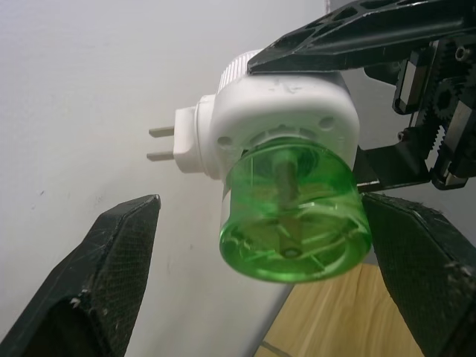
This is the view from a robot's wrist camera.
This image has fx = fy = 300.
**For a two-finger grasp, how wide is the green liquid bottle, in mm? No need to be exact.**
Something like 40 millimetres.

**How far away from the viewer does the green liquid bottle sit, in mm? No need to be exact.**
Around 82 millimetres.

